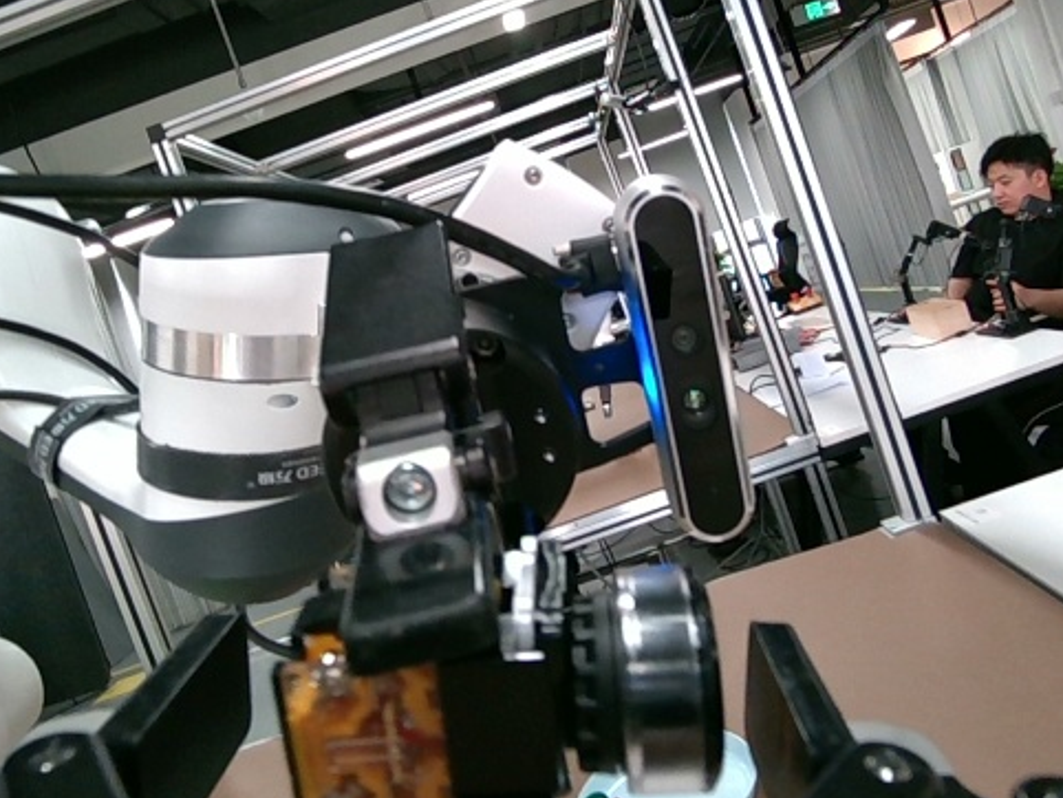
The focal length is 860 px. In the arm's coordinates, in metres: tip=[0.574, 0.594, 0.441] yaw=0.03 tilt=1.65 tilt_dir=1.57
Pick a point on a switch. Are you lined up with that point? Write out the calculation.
Switch: pixel (512, 699)
Spot straight below the gripper: (505, 638)
Offset right in the picture ≈ 0.000 m
Offset up in the picture ≈ -0.018 m
Picture right, in the arm's axes = (cos(yaw), sin(yaw)) = (cos(0.03), sin(0.03)) = (1.000, 0.030)
Picture up, in the arm's axes = (-sin(yaw), cos(yaw)) = (-0.030, 1.000)
Move = offset right × picture right + offset up × picture up = 0.000 × (1.000, 0.030) + (-0.018) × (-0.030, 1.000) = (0.001, -0.018) m
Target = tip + move = (0.574, 0.594) + (0.001, -0.018) = (0.575, 0.576) m
Distance to move = √(0.001² + (-0.018)²) = 0.018 m
Lined up (within 0.02 m)? 0.018 < 0.02, so yes
